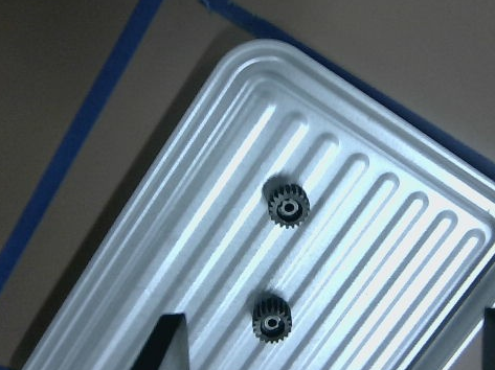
From the gripper's perspective, how far above or below its aim is the small black bearing gear at (288, 202)?
2.0 centimeters up
Where does the small black bearing gear at (288, 202) sit laterally compared with the fingertips?
1.6 centimeters to the left
Is the robot's tool lined up with the ribbed metal tray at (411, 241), allowing 4 centimeters of error? Return a boolean.
false
